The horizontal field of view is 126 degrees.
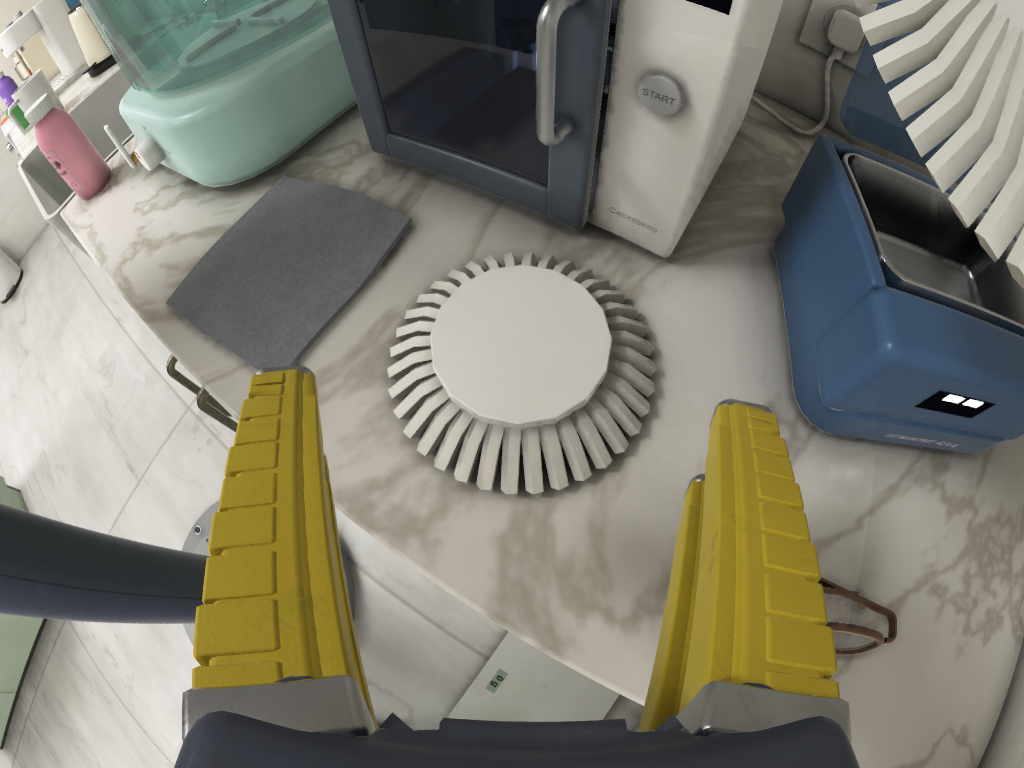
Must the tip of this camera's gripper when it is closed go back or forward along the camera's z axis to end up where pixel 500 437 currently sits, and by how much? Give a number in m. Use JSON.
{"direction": "forward", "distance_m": 0.092}

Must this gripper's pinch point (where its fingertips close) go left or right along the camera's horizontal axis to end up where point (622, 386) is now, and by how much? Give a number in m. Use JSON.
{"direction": "right", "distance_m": 0.059}

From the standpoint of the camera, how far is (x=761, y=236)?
322 mm

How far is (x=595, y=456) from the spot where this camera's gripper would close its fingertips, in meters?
0.110

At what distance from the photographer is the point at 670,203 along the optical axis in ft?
0.853

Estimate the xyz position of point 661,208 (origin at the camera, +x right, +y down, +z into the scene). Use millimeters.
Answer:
(94, -110, 268)

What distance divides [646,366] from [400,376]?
146 mm

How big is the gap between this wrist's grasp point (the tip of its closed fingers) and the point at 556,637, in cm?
13.6

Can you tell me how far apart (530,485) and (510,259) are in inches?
5.52

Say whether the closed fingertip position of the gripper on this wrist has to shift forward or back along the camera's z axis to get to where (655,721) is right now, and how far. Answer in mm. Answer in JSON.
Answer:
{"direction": "back", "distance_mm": 72}

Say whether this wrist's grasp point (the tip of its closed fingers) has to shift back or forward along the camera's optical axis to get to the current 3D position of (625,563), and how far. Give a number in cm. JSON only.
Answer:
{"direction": "forward", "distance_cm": 8.6}

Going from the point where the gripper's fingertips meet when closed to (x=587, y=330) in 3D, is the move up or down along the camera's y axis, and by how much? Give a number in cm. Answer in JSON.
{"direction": "up", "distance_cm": 4.8}

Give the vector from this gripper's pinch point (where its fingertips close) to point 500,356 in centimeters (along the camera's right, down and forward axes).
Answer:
(-0.7, -3.3, 10.0)

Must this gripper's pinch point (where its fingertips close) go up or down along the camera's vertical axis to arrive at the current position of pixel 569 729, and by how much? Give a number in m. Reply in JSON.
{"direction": "down", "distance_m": 0.026}

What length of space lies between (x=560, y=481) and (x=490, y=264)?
140 mm

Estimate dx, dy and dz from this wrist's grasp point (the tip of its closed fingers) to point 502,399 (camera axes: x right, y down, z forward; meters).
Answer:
(-0.006, -0.011, 0.090)

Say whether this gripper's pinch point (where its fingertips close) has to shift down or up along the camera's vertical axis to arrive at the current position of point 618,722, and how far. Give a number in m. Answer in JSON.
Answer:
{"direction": "down", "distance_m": 0.027}

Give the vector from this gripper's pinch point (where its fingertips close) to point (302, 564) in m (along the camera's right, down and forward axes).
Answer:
(-0.036, 0.012, -0.078)

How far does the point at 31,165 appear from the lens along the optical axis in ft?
1.888

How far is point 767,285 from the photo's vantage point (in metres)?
0.302
